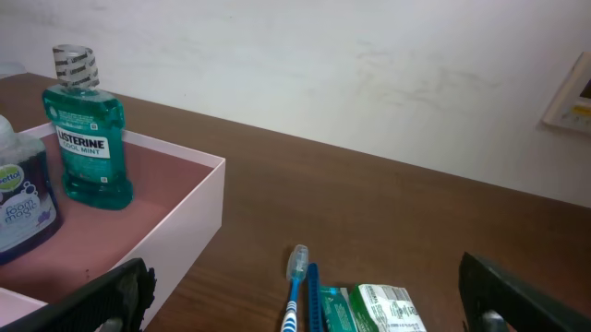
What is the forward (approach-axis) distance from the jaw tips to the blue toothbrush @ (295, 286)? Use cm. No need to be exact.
Estimated 15 cm.
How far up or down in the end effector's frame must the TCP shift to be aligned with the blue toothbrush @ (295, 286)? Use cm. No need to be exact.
The gripper's vertical error to the blue toothbrush @ (295, 286), expressed in its own frame, is 16 cm down.
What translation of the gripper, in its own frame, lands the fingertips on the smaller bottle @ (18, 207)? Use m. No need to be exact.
The TCP reaches the smaller bottle @ (18, 207) after a tool-frame translation of 0.24 m left, 0.07 m down and 0.15 m forward.
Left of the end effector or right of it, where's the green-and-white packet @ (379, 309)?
From what I can see, right.
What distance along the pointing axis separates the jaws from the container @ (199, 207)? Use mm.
Around 166 mm to go.
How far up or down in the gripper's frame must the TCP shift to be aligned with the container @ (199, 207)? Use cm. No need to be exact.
For the arm to point straight at the container @ (199, 207), its up/down shift in the gripper's frame is 8 cm down.
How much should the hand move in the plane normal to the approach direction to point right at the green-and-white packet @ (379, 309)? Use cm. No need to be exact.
It's 7 cm right and 15 cm down in the gripper's frame.
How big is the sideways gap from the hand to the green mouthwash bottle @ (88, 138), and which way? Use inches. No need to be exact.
Should be 8 in left.
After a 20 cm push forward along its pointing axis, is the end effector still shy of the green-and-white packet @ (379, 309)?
no
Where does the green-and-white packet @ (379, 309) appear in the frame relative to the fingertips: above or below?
The green-and-white packet @ (379, 309) appears below the fingertips in the frame.
